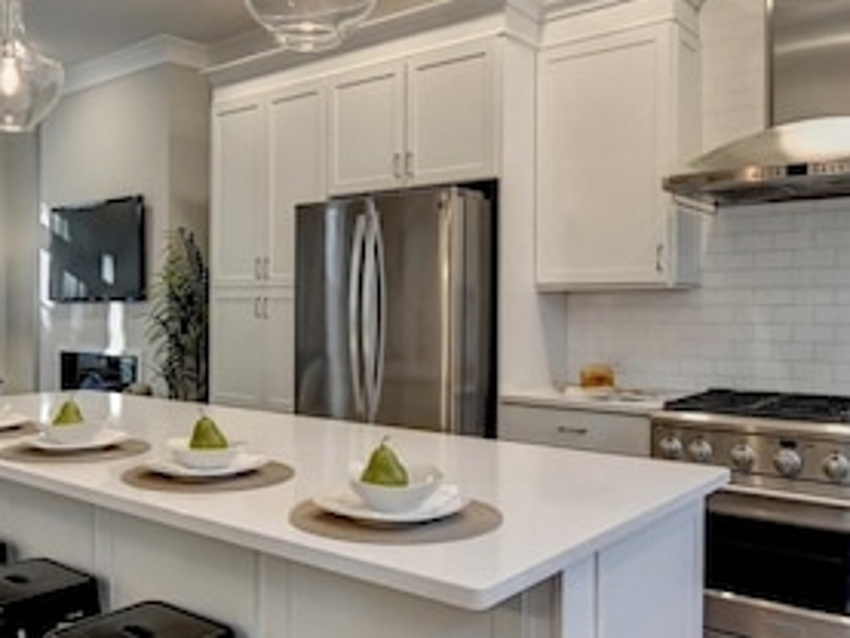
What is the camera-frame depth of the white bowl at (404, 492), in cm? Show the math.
Edges: (354, 493), (442, 475)
Actual size across the view ≈ 14.7 cm
Apparent size = √((442 − 354)² + (493 − 475)²) = 90 px
Focal length ≈ 860 px
Depth = focal length × actual size ÷ apparent size = 860 × 14.7 ÷ 90 = 140.5 cm
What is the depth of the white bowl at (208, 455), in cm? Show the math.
Edges: (167, 449), (239, 460)
Actual size across the view ≈ 15.0 cm
Apparent size = √((239 − 167)² + (460 − 449)²) = 73 px
Depth = focal length × actual size ÷ apparent size = 860 × 15.0 ÷ 73 = 176.7 cm
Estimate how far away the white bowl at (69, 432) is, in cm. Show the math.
Edges: (41, 436), (107, 429)
Actual size across the view ≈ 16.4 cm
Apparent size = √((107 − 41)² + (436 − 429)²) = 66 px
Depth = focal length × actual size ÷ apparent size = 860 × 16.4 ÷ 66 = 213.7 cm
